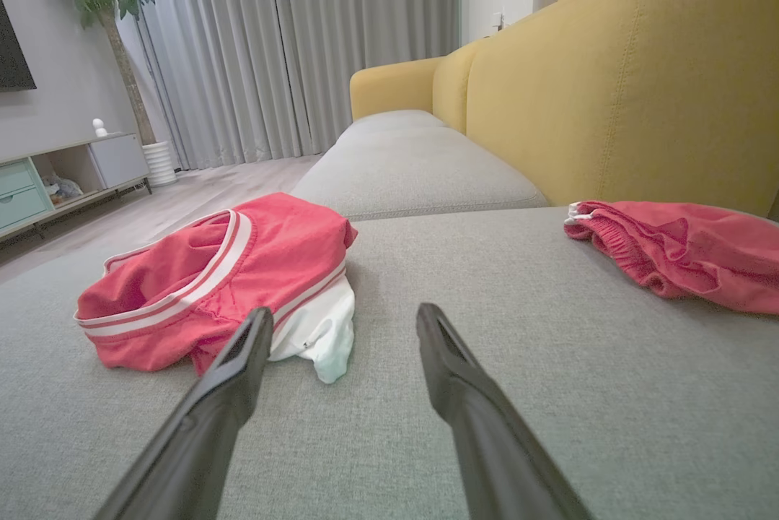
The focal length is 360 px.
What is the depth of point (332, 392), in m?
0.224
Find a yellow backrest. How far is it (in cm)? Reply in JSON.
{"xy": [635, 92], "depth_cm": 49.0}
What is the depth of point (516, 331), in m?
0.245
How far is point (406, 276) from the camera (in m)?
0.322
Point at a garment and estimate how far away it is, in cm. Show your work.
Position in the image: (254, 257)
Endpoints: (103, 275), (350, 290)
Apparent size = √((350 − 103)² + (290 − 275)²) = 247 px
Real size ≈ 19.7 cm
Distance = focal length × real size ÷ apparent size = 360 × 19.7 ÷ 247 = 28.7 cm
